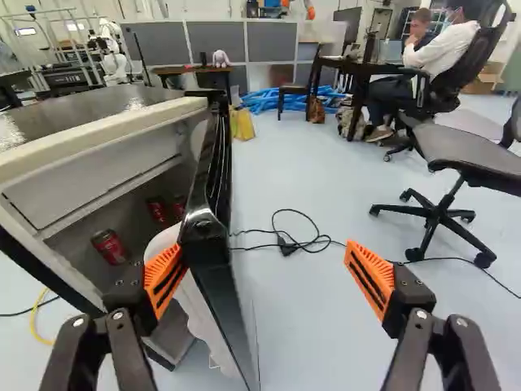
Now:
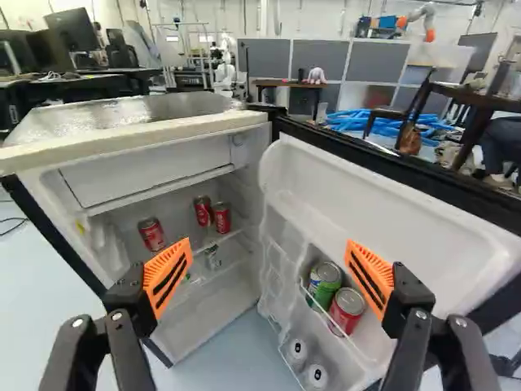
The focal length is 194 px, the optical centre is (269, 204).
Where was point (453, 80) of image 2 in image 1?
[336, 53]
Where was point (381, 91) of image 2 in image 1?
[282, 70]
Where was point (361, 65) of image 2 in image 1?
[259, 45]
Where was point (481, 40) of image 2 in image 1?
[350, 14]
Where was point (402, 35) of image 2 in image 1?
[288, 14]
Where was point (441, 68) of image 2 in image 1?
[325, 43]
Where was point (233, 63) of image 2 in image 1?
[122, 51]
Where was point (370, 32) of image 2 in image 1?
[259, 12]
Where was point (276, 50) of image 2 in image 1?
[170, 33]
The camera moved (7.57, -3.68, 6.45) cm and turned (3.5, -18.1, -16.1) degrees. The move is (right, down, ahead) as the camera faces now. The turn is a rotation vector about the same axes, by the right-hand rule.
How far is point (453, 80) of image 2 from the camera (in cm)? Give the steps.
Same point in image 1: (336, 53)
Lens distortion: too large to triangulate
Estimated depth: about 294.6 cm
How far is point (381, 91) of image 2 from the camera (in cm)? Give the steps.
Same point in image 1: (282, 70)
Lens distortion: small
Corrected for the turn = (282, 70) rotated by (-3.5, 18.1, 16.1) degrees = (383, 92)
Parallax in x = 383 - 381 = 2 px, too small to triangulate
Estimated depth: about 313.9 cm
